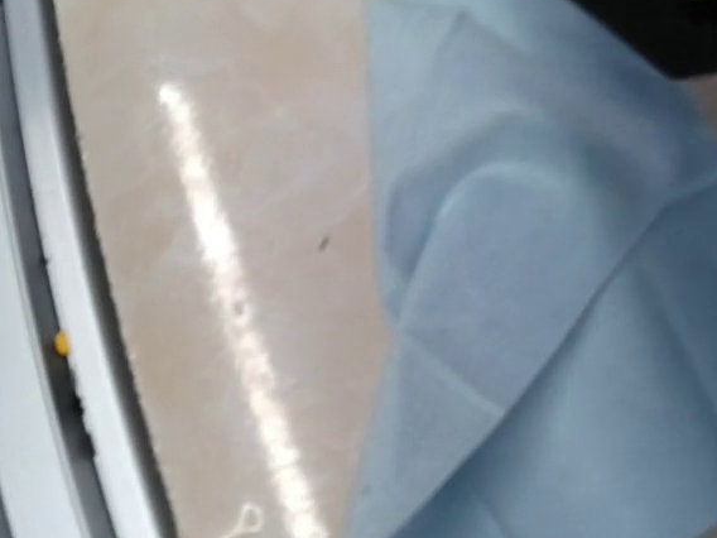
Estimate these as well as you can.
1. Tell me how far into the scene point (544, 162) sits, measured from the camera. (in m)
It's about 0.133 metres away.
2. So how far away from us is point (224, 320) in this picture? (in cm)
I'd estimate 13.9 centimetres.
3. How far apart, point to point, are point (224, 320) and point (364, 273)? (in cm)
I get 3.2 centimetres.
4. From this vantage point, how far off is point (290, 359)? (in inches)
Somewhere near 5.3 inches.
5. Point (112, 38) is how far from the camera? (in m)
About 0.155 metres from the camera.
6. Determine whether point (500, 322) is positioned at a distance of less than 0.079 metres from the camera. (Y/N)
N
